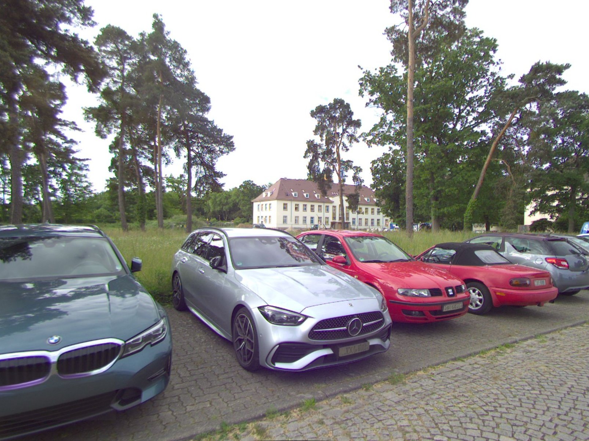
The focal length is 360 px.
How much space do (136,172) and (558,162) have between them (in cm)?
5687

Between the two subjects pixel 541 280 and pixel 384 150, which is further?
pixel 384 150

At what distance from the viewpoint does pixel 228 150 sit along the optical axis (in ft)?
159

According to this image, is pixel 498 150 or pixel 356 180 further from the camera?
pixel 356 180

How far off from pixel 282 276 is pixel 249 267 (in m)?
0.56

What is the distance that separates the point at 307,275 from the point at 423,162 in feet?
142

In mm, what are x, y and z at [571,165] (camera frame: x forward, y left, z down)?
(44792, -34333, -6494)

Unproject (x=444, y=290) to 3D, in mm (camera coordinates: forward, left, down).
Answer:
(5312, -2211, 988)

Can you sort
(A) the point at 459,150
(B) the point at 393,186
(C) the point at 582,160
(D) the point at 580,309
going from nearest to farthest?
1. (D) the point at 580,309
2. (A) the point at 459,150
3. (C) the point at 582,160
4. (B) the point at 393,186

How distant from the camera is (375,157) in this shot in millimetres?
76934

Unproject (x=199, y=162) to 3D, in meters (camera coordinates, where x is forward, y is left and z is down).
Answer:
(50.00, 13.08, -7.73)

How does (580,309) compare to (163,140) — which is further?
(163,140)

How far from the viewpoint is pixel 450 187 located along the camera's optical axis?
158 feet

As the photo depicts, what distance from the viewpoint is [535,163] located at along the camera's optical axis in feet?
137

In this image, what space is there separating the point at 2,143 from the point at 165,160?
1661 inches

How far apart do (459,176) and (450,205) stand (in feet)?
12.9

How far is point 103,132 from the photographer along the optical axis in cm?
3798

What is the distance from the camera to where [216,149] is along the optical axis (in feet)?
164

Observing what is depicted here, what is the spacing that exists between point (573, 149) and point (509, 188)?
1529cm

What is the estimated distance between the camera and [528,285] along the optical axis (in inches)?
247

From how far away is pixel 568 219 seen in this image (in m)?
49.5

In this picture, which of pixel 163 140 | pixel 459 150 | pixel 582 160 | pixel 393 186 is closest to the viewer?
pixel 163 140

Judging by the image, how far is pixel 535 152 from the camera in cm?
4121
